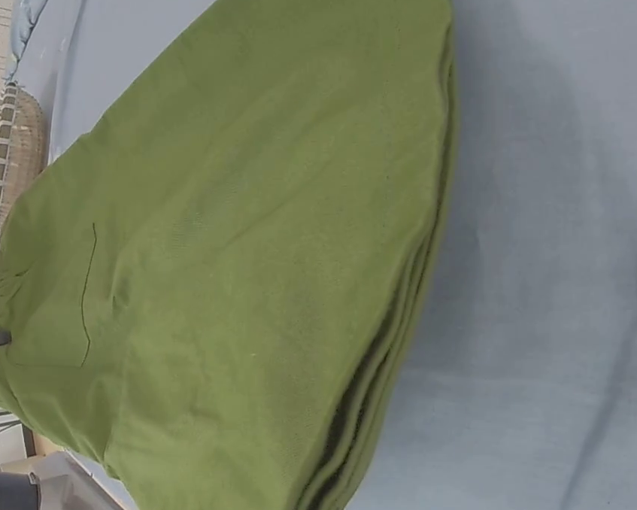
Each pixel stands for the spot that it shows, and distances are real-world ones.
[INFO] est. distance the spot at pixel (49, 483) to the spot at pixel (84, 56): 54.1 centimeters
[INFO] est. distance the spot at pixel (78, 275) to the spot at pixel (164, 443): 18.6 centimeters
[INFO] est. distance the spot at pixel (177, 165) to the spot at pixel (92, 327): 15.2 centimeters
